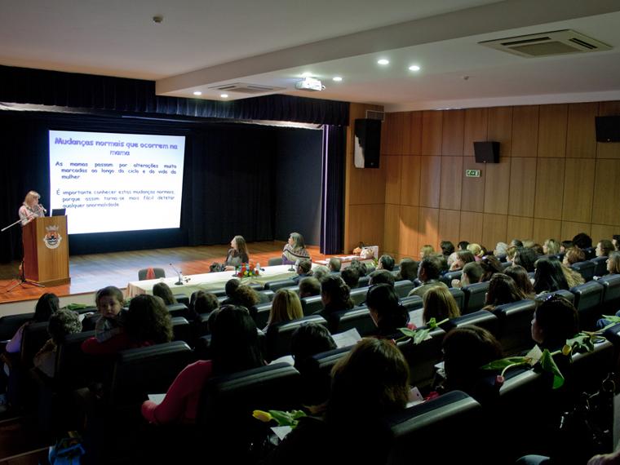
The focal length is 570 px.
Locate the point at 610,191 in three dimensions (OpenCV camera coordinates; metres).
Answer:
(4.74, -0.65, 8.91)

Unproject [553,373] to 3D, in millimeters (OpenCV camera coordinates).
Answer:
(994, 574, 2310)

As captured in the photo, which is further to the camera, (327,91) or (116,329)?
(327,91)

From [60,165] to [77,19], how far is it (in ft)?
19.8

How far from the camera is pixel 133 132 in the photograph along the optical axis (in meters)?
11.4

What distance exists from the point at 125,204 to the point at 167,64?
479cm

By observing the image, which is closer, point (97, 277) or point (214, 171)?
point (97, 277)

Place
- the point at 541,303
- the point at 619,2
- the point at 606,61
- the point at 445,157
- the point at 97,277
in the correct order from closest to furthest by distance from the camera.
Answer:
the point at 541,303 < the point at 619,2 < the point at 606,61 < the point at 97,277 < the point at 445,157

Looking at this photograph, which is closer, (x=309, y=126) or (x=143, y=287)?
(x=143, y=287)

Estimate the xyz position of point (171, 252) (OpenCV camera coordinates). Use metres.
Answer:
(-2.97, 0.43, 12.32)

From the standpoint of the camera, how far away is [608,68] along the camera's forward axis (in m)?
6.81

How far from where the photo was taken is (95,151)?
35.3 feet

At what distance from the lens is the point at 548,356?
2.32 meters

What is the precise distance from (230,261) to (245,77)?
2.77 meters

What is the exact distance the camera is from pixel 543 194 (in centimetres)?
978

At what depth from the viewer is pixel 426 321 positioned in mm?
3519

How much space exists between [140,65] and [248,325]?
19.3 ft

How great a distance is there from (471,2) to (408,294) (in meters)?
2.54

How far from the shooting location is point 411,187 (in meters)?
12.0

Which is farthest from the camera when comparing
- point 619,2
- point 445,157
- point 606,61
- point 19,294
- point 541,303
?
point 445,157

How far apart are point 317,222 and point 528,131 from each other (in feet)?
16.7

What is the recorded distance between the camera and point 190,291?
6.79 m

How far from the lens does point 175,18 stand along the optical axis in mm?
4814
